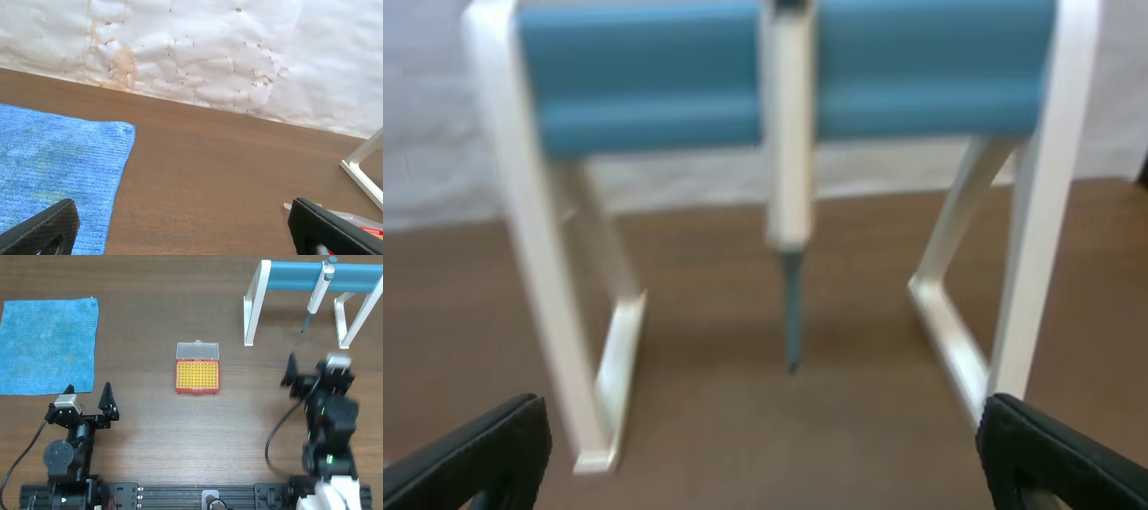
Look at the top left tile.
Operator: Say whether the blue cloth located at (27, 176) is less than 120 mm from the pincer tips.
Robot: Nope
